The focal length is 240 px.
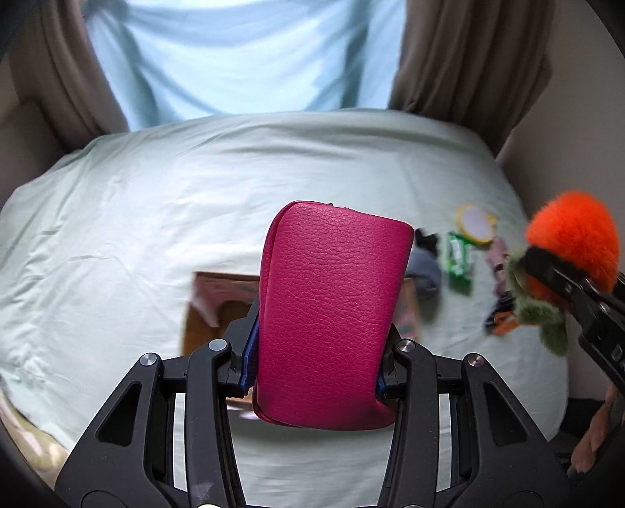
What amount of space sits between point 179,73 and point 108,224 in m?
0.64

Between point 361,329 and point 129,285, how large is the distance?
1.629ft

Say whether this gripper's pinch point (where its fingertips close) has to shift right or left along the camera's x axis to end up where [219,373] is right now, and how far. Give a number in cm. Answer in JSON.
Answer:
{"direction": "left", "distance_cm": 3.0}

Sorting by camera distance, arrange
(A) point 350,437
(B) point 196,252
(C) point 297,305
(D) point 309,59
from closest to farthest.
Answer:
1. (C) point 297,305
2. (A) point 350,437
3. (B) point 196,252
4. (D) point 309,59

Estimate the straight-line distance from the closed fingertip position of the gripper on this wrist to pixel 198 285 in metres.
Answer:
0.23

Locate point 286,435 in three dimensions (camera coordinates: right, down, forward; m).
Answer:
(-0.039, 0.284, 0.269)

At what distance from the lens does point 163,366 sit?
6.4cm

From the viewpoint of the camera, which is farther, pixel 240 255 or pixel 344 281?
pixel 240 255

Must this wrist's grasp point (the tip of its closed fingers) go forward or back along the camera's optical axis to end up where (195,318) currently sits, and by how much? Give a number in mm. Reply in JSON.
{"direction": "forward", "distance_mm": 168}

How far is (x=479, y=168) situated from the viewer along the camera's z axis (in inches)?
25.57

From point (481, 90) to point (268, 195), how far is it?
2.761ft

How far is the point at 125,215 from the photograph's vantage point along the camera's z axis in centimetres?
47.5

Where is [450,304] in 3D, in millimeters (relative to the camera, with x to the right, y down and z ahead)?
(266, 119, 398)

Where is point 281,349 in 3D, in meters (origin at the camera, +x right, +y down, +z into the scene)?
(-0.011, 0.037, 0.077)

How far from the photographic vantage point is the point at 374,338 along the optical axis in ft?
0.25

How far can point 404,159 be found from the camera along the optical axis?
62.7 cm

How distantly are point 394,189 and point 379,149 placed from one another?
15.4cm

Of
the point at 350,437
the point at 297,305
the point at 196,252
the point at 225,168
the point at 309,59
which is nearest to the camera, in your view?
the point at 297,305

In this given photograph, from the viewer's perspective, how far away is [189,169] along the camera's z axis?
0.57 metres

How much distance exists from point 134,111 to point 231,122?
59.0cm

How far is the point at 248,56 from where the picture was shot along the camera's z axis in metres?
0.65

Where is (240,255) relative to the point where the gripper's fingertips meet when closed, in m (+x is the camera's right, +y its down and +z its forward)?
(-0.137, -0.012, 0.305)

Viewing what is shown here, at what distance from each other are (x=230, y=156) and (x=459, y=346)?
69.3cm

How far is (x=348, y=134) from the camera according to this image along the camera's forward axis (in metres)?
0.63

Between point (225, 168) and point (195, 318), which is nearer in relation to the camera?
point (195, 318)

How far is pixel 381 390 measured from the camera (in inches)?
2.59

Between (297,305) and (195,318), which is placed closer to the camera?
(297,305)
